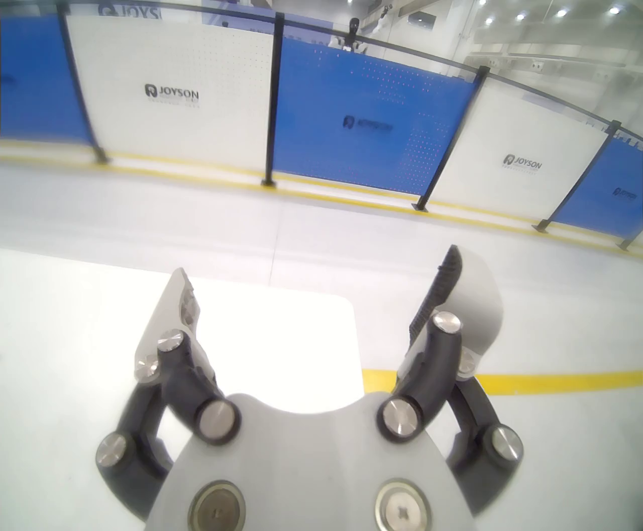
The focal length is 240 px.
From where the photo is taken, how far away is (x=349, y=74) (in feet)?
5.37

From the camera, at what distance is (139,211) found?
1.56 metres

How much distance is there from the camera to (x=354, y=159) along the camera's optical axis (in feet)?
6.64

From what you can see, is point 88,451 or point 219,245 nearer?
point 88,451

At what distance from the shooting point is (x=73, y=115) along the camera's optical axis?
175.4cm

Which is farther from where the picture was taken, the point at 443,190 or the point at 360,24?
the point at 443,190

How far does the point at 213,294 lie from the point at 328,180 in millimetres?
1875

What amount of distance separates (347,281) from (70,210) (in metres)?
1.81

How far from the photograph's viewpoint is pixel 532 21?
4.742 feet

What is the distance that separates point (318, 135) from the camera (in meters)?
1.90

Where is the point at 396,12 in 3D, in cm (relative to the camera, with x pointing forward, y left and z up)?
(145.6, -52.6, 158.4)

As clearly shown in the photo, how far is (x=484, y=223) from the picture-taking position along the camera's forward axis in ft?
7.25

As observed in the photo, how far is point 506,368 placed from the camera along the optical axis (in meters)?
1.16

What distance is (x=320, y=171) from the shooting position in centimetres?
208.7

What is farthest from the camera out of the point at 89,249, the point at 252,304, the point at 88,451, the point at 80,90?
the point at 80,90

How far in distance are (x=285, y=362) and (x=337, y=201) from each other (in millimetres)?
1777

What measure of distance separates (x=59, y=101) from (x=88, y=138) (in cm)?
31.7

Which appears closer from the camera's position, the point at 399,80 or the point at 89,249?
the point at 89,249

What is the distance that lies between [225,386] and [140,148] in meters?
2.35

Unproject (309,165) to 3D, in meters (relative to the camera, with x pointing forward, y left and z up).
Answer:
(2.051, 0.056, 0.775)

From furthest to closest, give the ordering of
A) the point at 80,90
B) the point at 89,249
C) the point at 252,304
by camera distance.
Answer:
the point at 80,90
the point at 89,249
the point at 252,304

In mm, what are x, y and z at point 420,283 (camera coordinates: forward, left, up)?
(1492, -654, -169)

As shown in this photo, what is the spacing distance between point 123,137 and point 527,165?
3487 mm
